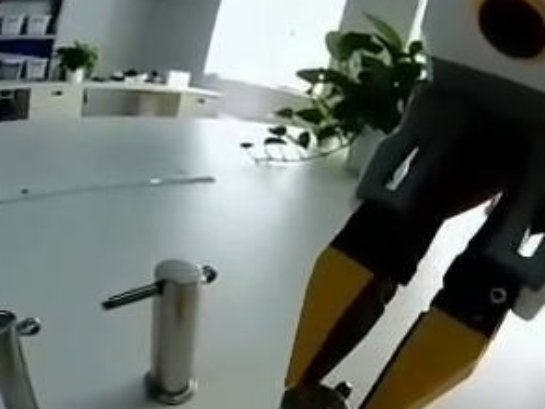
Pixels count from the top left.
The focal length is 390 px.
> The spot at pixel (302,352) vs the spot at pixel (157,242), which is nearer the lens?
the spot at pixel (302,352)
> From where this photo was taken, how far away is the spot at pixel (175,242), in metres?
0.33 m
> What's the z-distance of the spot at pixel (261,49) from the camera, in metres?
3.87 m
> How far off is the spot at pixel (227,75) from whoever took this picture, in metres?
4.24 m
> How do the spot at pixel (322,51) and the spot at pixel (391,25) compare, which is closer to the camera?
the spot at pixel (391,25)
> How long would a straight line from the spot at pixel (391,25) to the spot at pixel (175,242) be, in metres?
2.85 m
